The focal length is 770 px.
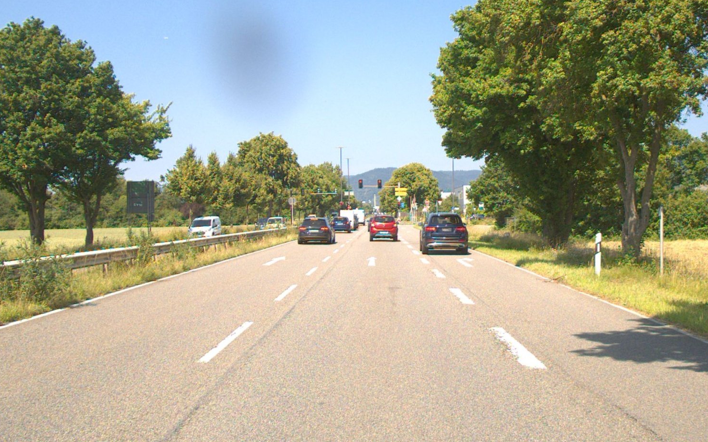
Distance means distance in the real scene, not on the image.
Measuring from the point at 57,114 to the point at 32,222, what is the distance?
6.63 meters

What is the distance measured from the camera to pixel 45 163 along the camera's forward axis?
44.2 m

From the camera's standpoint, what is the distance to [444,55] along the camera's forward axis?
33.7 meters

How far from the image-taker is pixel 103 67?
162ft

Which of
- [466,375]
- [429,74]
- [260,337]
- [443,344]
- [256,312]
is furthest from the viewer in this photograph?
[429,74]

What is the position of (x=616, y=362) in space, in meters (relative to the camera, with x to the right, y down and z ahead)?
(2.78, 1.43, 8.07)

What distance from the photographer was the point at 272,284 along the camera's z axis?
17.3 meters

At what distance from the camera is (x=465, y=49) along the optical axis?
108 feet

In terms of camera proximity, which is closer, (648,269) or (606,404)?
(606,404)

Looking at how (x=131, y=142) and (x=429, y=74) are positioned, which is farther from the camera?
(x=131, y=142)

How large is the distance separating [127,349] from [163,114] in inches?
1881

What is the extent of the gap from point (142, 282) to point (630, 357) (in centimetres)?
1198

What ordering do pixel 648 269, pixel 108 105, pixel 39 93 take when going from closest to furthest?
1. pixel 648 269
2. pixel 39 93
3. pixel 108 105

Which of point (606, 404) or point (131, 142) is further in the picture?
point (131, 142)

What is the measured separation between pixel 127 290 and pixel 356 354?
28.4ft

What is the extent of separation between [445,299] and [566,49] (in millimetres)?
8058

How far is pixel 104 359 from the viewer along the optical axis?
849 cm

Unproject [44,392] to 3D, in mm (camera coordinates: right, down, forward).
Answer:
(-2714, 1433, 6939)

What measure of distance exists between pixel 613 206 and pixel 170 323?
2382 inches

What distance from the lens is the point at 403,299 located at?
14.2 metres

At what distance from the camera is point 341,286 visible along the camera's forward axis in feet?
54.7

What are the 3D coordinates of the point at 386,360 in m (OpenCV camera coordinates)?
(0.35, 1.42, 8.27)

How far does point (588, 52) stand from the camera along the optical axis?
19022mm
